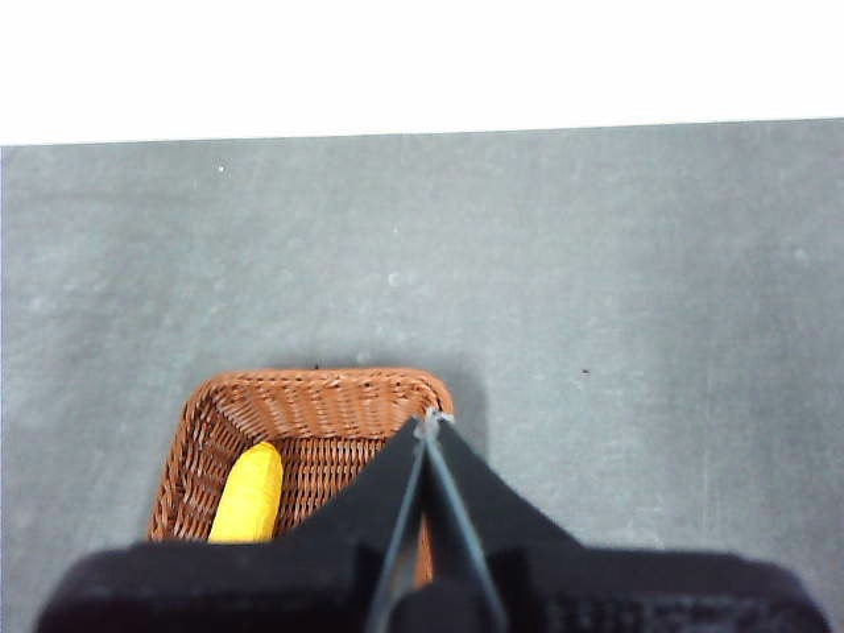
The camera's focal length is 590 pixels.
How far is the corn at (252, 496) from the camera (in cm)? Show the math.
Real size: about 3.9 cm
Edge pixels: (224, 488), (279, 504)
Size in pixels = sqrt((279 - 224)^2 + (504 - 488)^2) = 57 px
Depth = focal length * real size / size in pixels = 590 * 3.9 / 57 = 40.4 cm
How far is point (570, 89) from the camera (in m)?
0.57
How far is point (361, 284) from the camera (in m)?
0.54
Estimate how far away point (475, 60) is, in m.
0.55
